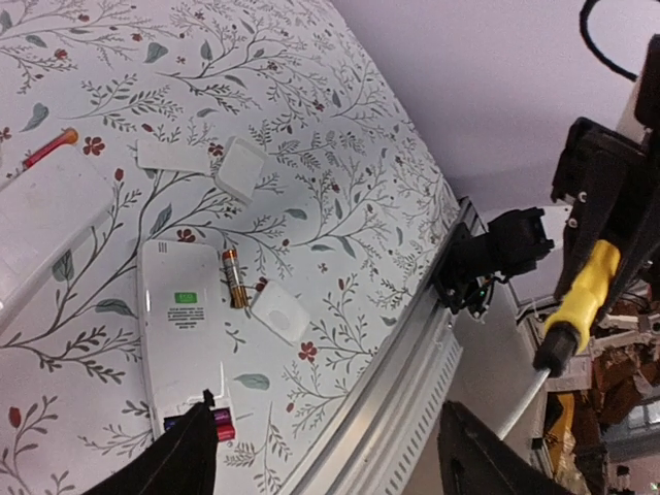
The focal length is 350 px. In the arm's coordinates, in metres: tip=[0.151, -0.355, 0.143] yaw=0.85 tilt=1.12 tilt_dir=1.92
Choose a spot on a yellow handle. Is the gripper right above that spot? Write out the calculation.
Yellow handle: at (585, 298)
Spot straight below the gripper: (174, 404)
Error right in the image ≈ 0.077 m
Error up in the image ≈ 0.035 m
Image right, in the arm's axes = (cos(yaw), sin(yaw)) = (cos(0.85), sin(0.85)) = (0.660, 0.751)
Image up, in the arm's axes = (-sin(yaw), cos(yaw)) = (-0.751, 0.660)
Move = error right · image right + error up · image up = 0.077 · (0.660, 0.751) + 0.035 · (-0.751, 0.660) = (0.025, 0.081) m
Target = tip + move = (0.151, -0.355) + (0.025, 0.081) = (0.176, -0.274) m
Length of the move = √(0.025² + 0.081²) = 0.085 m
Lined up (within 0.02 m)? 0.085 ≥ 0.02, so no
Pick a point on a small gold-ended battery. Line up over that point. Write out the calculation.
Small gold-ended battery: at (230, 257)
Spot straight below the gripper: (174, 404)
Error right in the image ≈ 0.035 m
Error up in the image ≈ 0.108 m
Image right, in the arm's axes = (cos(yaw), sin(yaw)) = (cos(0.85), sin(0.85)) = (0.660, 0.751)
Image up, in the arm's axes = (-sin(yaw), cos(yaw)) = (-0.751, 0.660)
Move = error right · image right + error up · image up = 0.035 · (0.660, 0.751) + 0.108 · (-0.751, 0.660) = (-0.058, 0.098) m
Target = tip + move = (0.151, -0.355) + (-0.058, 0.098) = (0.093, -0.257) m
Length of the move = √((-0.058)² + 0.098²) = 0.114 m
Lined up to begin with (within 0.02 m)? 0.114 ≥ 0.02, so no
